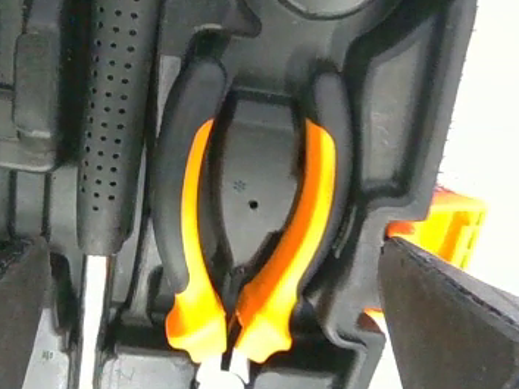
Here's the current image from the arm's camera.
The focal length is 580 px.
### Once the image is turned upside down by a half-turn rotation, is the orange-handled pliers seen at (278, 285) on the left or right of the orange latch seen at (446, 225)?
right

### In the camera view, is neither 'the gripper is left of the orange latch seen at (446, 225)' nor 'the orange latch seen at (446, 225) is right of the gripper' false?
yes

